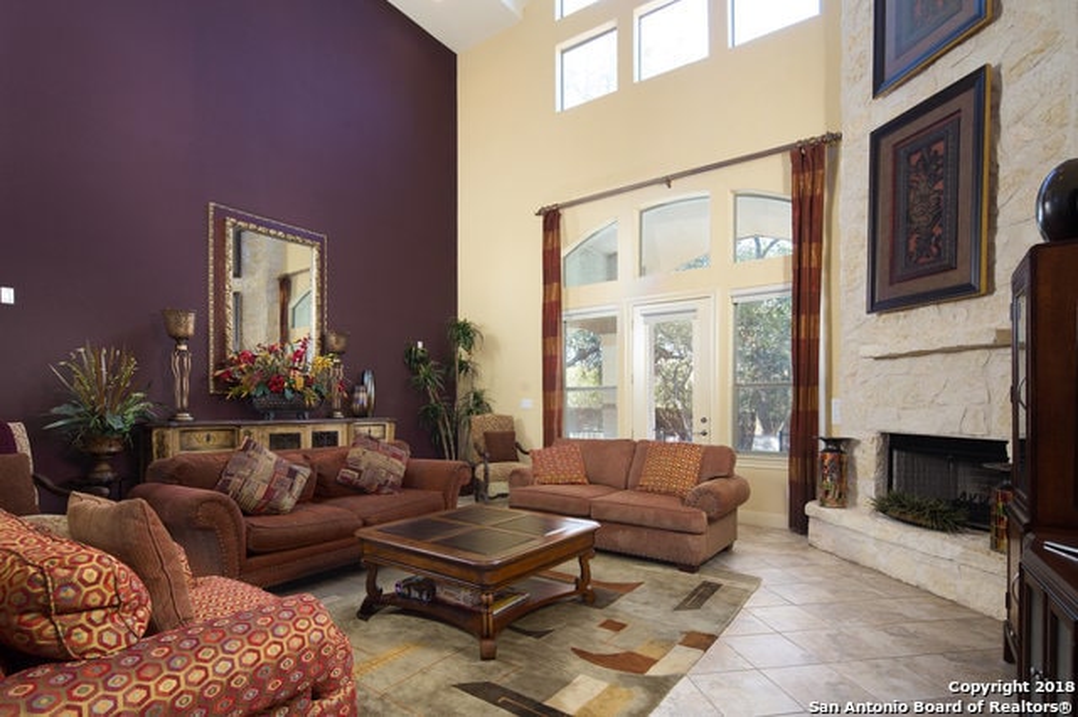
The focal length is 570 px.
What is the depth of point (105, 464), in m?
3.94
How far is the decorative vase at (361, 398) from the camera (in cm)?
599.6
